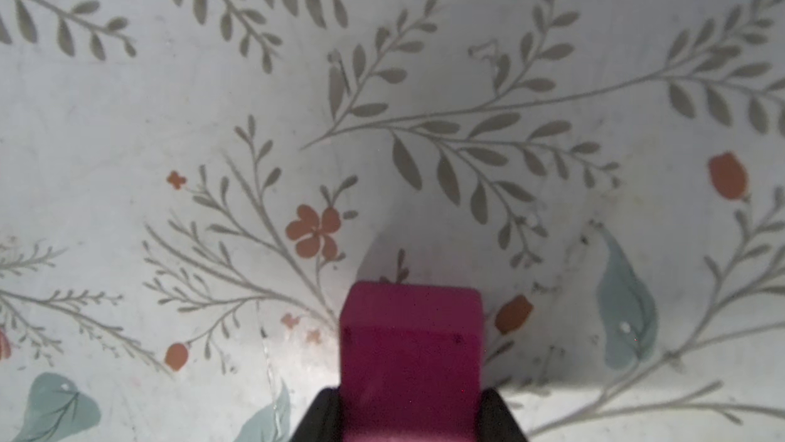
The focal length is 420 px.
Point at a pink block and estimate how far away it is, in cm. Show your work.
Pixel: (408, 328)
Edges: (344, 419), (474, 419)
Apparent size = 474 - 344 = 130 px
Real size ≈ 2.7 cm
Depth = focal length × real size / apparent size = 420 × 2.7 / 130 = 8.7 cm
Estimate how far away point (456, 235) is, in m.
0.092
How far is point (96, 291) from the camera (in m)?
0.106
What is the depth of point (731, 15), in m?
0.075
